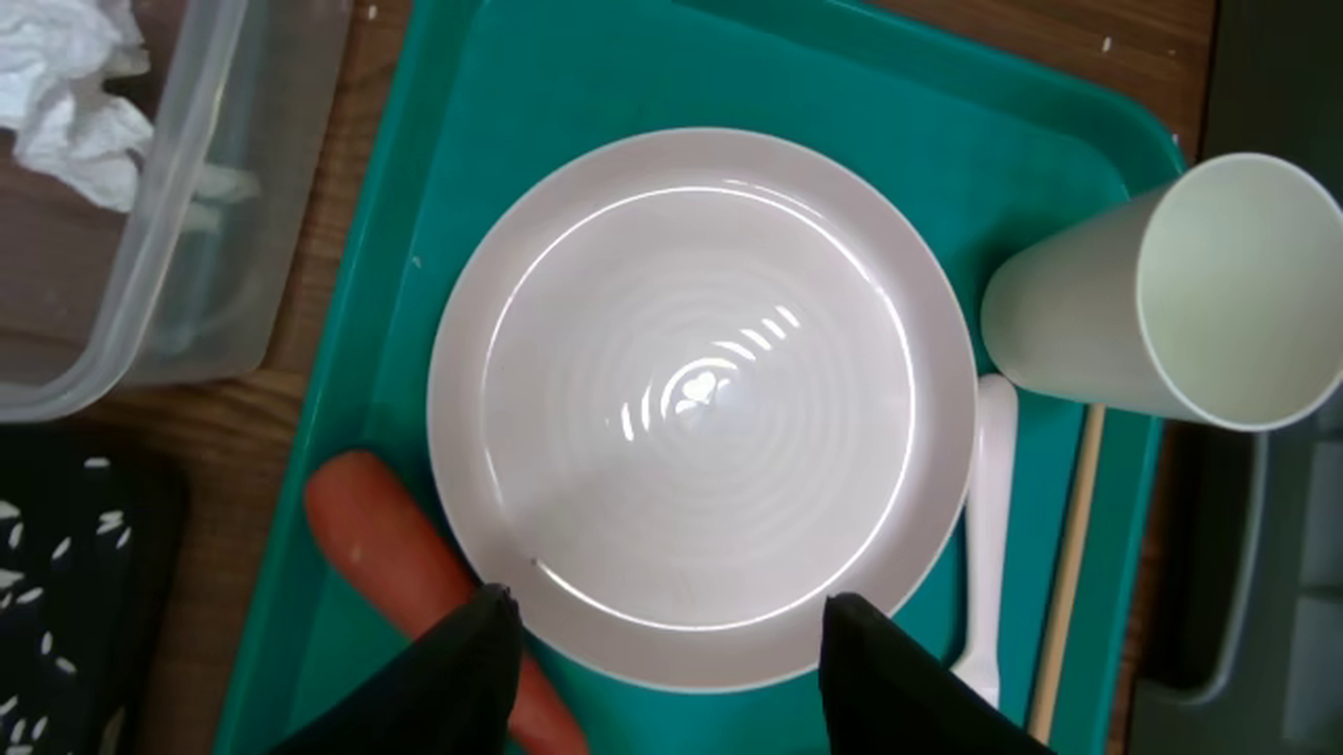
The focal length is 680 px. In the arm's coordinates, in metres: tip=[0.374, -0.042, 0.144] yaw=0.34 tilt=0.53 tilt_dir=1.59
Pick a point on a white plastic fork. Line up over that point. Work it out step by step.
White plastic fork: pixel (995, 422)
Going straight down, the gripper lands at: (593, 497)
Offset right in the image ≈ 0.150 m
Offset up in the image ≈ 0.026 m
Image right, in the arm's axes = (cos(yaw), sin(yaw)) = (cos(0.34), sin(0.34)) = (0.943, 0.333)
Image up, in the arm's axes = (-sin(yaw), cos(yaw)) = (-0.333, 0.943)
Move = offset right · image right + offset up · image up = 0.150 · (0.943, 0.333) + 0.026 · (-0.333, 0.943) = (0.133, 0.074) m
Goal = tip + move = (0.374, -0.042) + (0.133, 0.074) = (0.507, 0.032) m
Distance to move = √(0.133² + 0.074²) = 0.152 m
Already lined up (within 0.02 m)? 0.152 ≥ 0.02, so no
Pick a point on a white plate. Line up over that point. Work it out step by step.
White plate: pixel (701, 374)
Going straight down, the gripper lands at: (593, 497)
Offset right in the image ≈ 0.039 m
Offset up in the image ≈ 0.044 m
Image right, in the arm's axes = (cos(yaw), sin(yaw)) = (cos(0.34), sin(0.34)) = (0.943, 0.333)
Image up, in the arm's axes = (-sin(yaw), cos(yaw)) = (-0.333, 0.943)
Move = offset right · image right + offset up · image up = 0.039 · (0.943, 0.333) + 0.044 · (-0.333, 0.943) = (0.022, 0.054) m
Goal = tip + move = (0.374, -0.042) + (0.022, 0.054) = (0.396, 0.012) m
Distance to move = √(0.022² + 0.054²) = 0.058 m
Already lined up (within 0.02 m)? 0.058 ≥ 0.02, so no
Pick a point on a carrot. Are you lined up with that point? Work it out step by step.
Carrot: pixel (385, 548)
Going straight down, the gripper lands at: (593, 497)
Offset right in the image ≈ -0.062 m
Offset up in the image ≈ -0.011 m
Image right, in the arm's axes = (cos(yaw), sin(yaw)) = (cos(0.34), sin(0.34)) = (0.943, 0.333)
Image up, in the arm's axes = (-sin(yaw), cos(yaw)) = (-0.333, 0.943)
Move = offset right · image right + offset up · image up = -0.062 · (0.943, 0.333) + (-0.011) · (-0.333, 0.943) = (-0.055, -0.031) m
Goal = tip + move = (0.374, -0.042) + (-0.055, -0.031) = (0.319, -0.073) m
Distance to move = √((-0.055)² + (-0.031)²) = 0.063 m
Lined up (within 0.02 m)? 0.063 ≥ 0.02, so no
